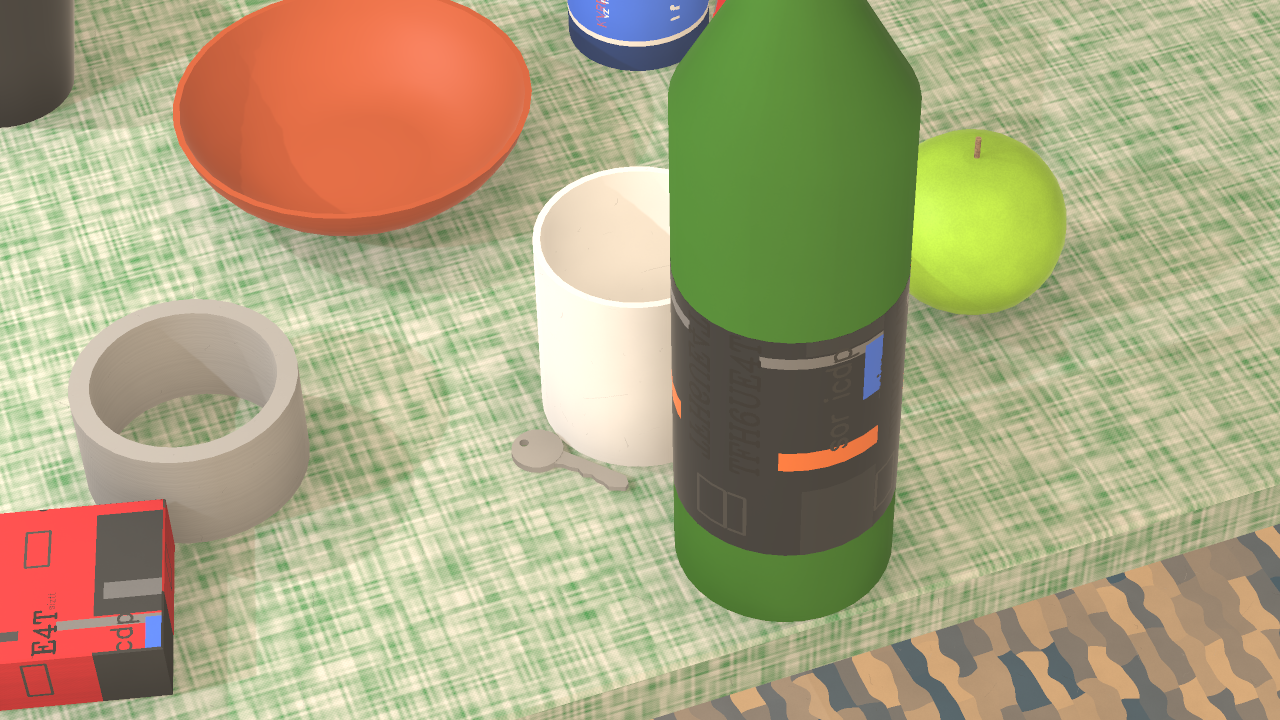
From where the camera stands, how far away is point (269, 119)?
4.398 feet

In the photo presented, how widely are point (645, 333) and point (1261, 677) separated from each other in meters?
0.874

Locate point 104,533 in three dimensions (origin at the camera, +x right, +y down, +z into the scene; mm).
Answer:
(-211, 68, 1133)

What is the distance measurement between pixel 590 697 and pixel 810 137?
264mm

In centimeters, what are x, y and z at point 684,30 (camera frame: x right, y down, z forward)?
(2.1, -15.6, 136.6)

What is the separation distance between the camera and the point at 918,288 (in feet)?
4.018

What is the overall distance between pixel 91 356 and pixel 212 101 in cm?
19.1

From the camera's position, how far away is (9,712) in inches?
43.66

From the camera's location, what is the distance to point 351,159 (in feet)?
4.350

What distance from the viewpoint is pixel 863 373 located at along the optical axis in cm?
104.6

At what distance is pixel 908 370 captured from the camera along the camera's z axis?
4.034ft

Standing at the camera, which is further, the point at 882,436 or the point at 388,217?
the point at 388,217

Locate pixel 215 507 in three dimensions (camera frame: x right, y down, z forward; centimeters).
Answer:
(-17.0, 5.9, 115.6)

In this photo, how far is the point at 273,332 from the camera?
1.184 m

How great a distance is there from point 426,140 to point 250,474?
9.46 inches

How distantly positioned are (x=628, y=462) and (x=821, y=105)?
0.890ft

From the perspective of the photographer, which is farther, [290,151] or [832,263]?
[290,151]

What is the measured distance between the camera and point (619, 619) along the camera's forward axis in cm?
113.6

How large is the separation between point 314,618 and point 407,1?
34.5 cm

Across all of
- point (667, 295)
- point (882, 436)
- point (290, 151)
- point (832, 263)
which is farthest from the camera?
point (290, 151)

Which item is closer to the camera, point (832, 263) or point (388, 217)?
point (832, 263)

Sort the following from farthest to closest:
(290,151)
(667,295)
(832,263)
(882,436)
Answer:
(290,151) → (667,295) → (882,436) → (832,263)

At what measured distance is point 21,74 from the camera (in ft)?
4.358
